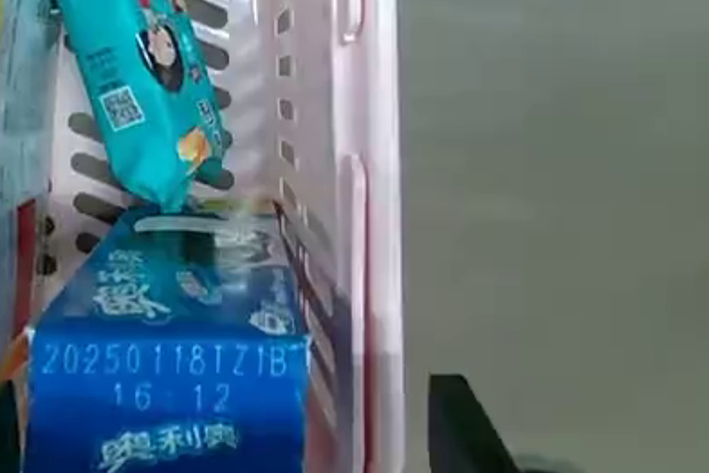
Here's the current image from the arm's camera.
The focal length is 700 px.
**Question:** If the photo were rotated a quarter turn clockwise, would the blue packet at (170,363) end up nearer the bottom or top?
**Answer:** Top.

**Question:** Turning the photo upside down by flipping it top to bottom, on which side would the slim teal packet at (134,47) appear, right or left?
**Answer:** Left.

**Question:** If the goal is to get the blue packet at (170,363) nearer the photo's vertical midline, should I tap its right or left side?
**Answer:** Left.

**Question:** To close the horizontal gap between the slim teal packet at (134,47) and the gripper by moving only the slim teal packet at (134,47), should it be shifted right or left?
**Answer:** Right.

